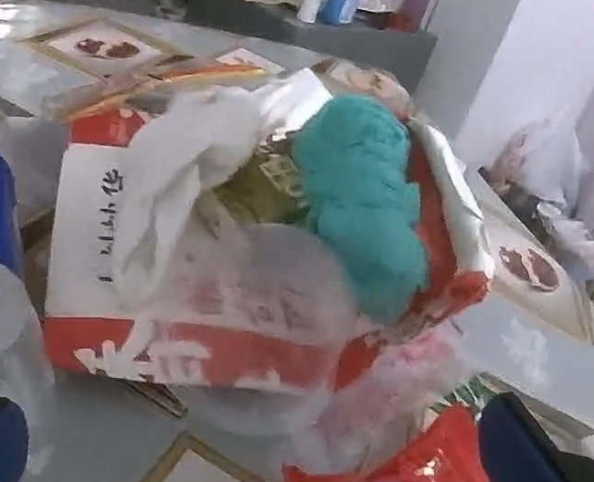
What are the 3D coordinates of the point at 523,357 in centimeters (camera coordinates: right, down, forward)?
(14.1, 7.1, 32.4)

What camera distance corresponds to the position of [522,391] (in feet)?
0.976

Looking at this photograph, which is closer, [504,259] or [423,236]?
[423,236]

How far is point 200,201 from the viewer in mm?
267

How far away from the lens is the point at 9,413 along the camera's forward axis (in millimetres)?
95

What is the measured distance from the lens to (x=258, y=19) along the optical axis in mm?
1085

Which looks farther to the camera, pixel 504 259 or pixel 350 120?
pixel 504 259

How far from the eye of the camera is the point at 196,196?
0.246 metres

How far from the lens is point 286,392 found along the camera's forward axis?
0.785ft

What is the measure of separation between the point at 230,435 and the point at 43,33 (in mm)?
441

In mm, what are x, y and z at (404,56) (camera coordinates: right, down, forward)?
(274, -463, 1343)

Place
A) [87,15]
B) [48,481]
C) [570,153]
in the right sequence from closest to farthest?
1. [48,481]
2. [87,15]
3. [570,153]

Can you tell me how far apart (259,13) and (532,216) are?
87.5cm

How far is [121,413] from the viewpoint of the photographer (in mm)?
211

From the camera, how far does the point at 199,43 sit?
1.843ft

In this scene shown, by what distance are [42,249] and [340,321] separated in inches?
6.09

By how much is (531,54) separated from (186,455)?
1.534 meters

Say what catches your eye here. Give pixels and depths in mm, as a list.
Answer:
- teal cloth (365, 205): 229 mm
